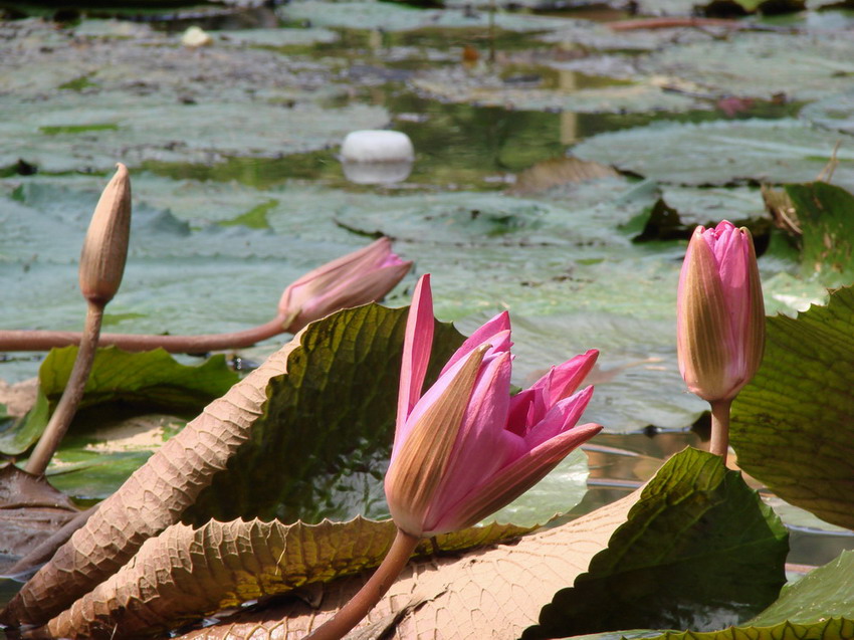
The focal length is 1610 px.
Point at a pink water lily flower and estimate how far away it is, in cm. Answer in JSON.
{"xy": [475, 426], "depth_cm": 63.2}
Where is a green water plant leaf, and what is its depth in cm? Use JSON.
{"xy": [565, 558], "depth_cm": 70.4}
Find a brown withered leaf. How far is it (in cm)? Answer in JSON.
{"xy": [236, 570], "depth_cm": 72.1}
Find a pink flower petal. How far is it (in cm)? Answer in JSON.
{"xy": [477, 434], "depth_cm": 63.2}
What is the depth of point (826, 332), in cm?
80.1
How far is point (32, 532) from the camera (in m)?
0.896
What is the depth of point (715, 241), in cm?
73.2
